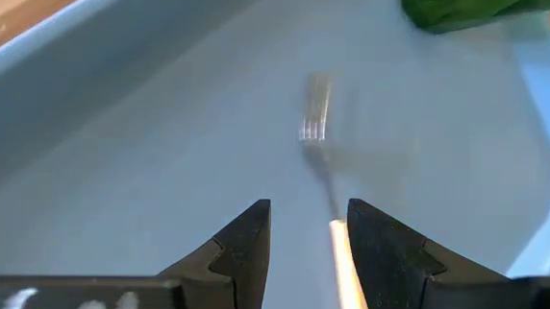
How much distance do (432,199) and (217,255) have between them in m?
0.216

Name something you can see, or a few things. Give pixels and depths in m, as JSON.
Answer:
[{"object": "fork", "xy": [312, 119], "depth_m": 0.196}]

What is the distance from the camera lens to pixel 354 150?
208 mm

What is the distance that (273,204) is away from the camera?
19.0 centimetres

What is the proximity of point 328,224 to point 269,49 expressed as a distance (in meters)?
0.116

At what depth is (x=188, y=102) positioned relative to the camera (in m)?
0.170

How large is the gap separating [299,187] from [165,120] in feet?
0.288

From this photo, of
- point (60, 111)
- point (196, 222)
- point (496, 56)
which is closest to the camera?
point (60, 111)

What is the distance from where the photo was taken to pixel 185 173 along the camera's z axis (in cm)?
17.2

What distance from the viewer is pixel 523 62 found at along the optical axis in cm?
25.7

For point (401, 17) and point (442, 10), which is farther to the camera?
point (401, 17)

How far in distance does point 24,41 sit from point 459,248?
0.999 feet

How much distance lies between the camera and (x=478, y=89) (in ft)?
0.805

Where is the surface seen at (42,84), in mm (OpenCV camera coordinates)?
(-106, -32, 146)

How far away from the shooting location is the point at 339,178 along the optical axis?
0.675 ft

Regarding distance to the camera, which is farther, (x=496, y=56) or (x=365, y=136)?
(x=496, y=56)

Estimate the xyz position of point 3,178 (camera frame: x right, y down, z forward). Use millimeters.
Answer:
(-123, 11, 144)

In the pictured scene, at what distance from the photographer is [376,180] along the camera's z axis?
21.6cm
